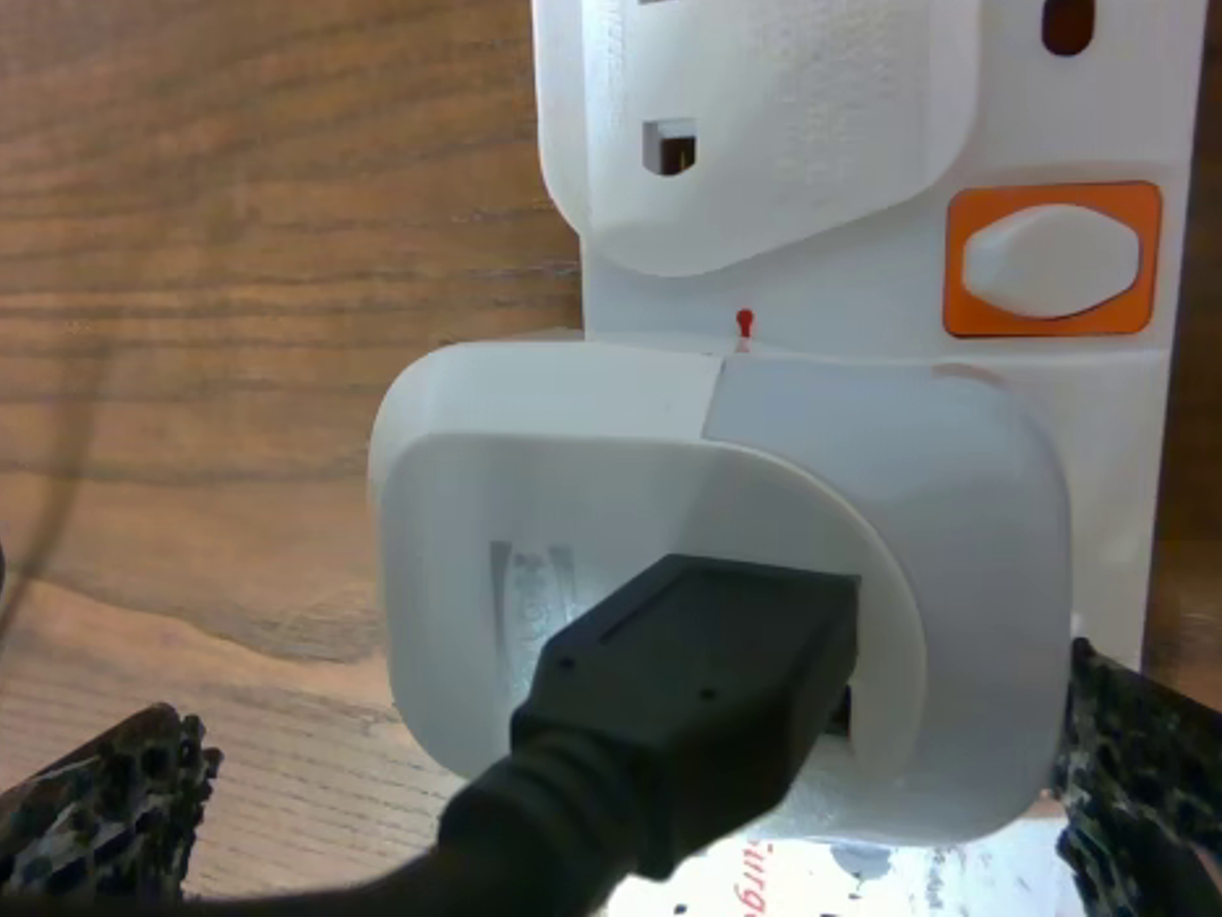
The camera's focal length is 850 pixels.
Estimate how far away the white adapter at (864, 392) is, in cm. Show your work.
Physical span ≈ 7.6 cm
Opposite edges: (441, 351), (1161, 422)
Span in the image = √((1161 - 441)² + (422 - 351)²) = 723 px
Distance = focal length × physical span / span in the image = 850 × 7.6 / 723 = 8.9 cm
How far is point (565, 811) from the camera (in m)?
0.039
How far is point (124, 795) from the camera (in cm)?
8.4
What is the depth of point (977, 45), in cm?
8.1
